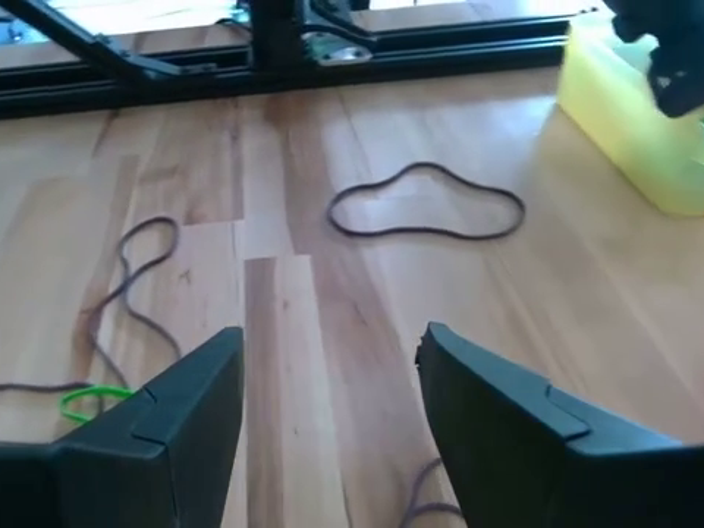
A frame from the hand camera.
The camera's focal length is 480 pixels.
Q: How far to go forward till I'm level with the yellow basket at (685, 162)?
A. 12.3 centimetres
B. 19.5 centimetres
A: B
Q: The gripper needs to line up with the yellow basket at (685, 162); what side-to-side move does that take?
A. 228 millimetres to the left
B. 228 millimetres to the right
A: B
